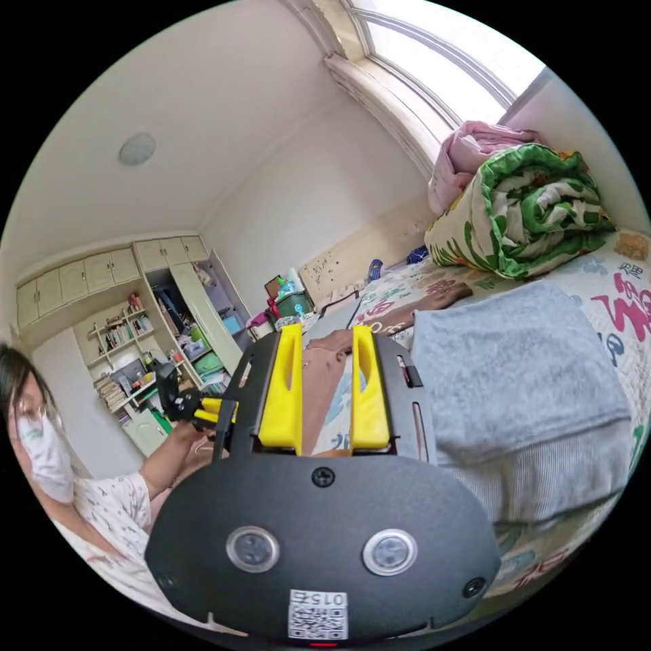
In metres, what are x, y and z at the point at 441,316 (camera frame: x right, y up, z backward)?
(0.336, 0.045, -0.502)

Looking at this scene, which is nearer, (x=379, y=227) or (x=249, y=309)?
(x=379, y=227)

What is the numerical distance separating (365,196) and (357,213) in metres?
0.334

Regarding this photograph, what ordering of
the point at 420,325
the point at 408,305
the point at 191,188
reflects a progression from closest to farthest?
1. the point at 420,325
2. the point at 408,305
3. the point at 191,188

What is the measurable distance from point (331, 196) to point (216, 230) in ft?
9.577

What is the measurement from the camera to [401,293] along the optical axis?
123.4cm

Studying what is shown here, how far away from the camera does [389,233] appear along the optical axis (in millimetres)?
2732

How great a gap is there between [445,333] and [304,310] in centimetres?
299.8

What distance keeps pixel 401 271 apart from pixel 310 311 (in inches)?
70.90

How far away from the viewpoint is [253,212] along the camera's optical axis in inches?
134.36

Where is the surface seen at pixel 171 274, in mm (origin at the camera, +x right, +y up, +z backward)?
(-3394, 1241, -3300)

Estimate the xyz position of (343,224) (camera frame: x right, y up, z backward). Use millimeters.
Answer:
(289, 1818, -2961)

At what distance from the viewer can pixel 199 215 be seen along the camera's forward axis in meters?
3.502

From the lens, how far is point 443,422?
9.62 inches

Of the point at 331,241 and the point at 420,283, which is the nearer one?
the point at 420,283

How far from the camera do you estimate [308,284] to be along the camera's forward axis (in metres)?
3.514

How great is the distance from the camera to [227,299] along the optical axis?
4382 millimetres

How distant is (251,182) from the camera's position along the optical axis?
3146mm

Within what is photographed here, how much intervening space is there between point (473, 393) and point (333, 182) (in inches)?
143.03

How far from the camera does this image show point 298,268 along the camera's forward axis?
3.523 m

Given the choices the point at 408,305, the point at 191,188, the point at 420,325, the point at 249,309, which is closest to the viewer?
the point at 420,325

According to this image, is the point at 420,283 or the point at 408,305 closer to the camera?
the point at 408,305

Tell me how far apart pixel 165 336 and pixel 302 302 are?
2.803 m
